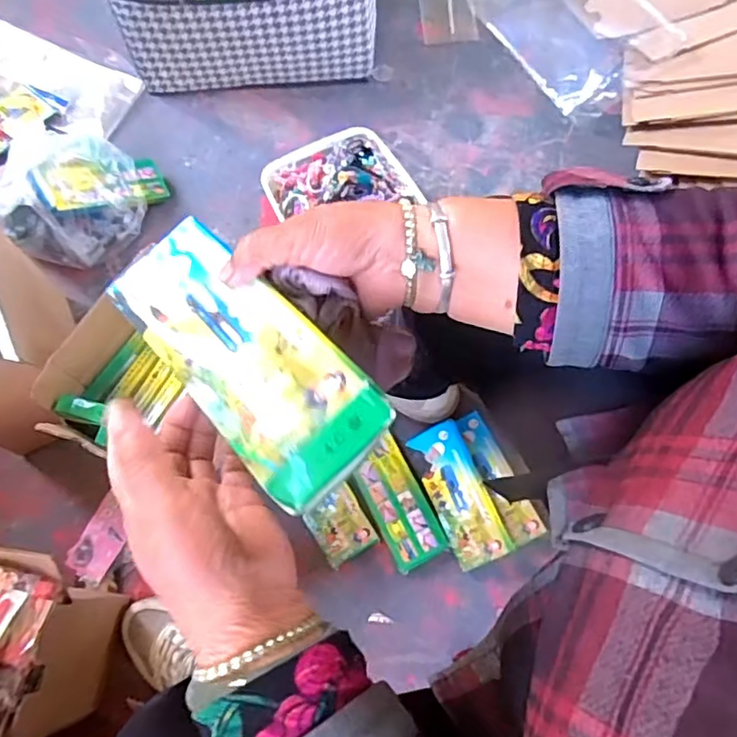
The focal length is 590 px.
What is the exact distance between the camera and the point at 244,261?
1.074 ft

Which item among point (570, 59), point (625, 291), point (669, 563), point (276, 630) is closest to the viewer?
point (669, 563)

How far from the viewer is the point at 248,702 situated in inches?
9.64

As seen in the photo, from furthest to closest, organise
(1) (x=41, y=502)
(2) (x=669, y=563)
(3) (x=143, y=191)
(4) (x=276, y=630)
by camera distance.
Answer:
(3) (x=143, y=191) > (1) (x=41, y=502) > (4) (x=276, y=630) > (2) (x=669, y=563)

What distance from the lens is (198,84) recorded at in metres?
1.076

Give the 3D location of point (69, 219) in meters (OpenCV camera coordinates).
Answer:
(-0.451, -0.225, 0.893)

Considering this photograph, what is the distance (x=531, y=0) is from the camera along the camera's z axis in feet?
3.679

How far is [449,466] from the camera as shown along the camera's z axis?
0.776 metres

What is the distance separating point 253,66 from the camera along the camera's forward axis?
1041 millimetres

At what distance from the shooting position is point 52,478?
32.39 inches

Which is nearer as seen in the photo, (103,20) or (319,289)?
(319,289)

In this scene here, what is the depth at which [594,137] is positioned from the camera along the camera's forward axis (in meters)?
1.019

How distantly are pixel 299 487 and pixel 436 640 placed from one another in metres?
0.568

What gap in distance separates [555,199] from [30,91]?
1125 mm

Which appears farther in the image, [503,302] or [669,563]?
[503,302]

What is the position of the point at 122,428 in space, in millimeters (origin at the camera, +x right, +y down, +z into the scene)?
(-117, 28, 281)

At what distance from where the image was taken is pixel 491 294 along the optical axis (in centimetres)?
33.9

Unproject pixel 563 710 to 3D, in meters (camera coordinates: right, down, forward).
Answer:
(0.077, 0.134, 0.232)

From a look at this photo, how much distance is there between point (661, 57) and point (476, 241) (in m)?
0.899

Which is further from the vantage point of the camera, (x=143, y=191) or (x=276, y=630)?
(x=143, y=191)

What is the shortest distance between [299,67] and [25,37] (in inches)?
21.31

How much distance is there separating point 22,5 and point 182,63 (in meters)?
0.429

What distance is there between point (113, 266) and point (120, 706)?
0.636 m
